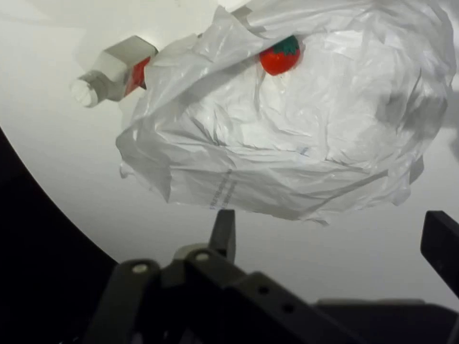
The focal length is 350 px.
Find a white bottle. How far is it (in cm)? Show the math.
Position in the image: (112, 79)
Edges: (102, 52), (127, 94)
Span in the image = √((127 - 102)² + (94 - 52)²) = 49 px
Physical span ≈ 5.3 cm
Depth = focal length × physical span / span in the image = 350 × 5.3 / 49 = 37.9 cm
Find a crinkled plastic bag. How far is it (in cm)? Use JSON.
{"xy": [295, 145], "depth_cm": 46.2}
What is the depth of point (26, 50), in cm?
48.9
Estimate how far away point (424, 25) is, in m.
0.310
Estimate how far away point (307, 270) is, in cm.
63.4
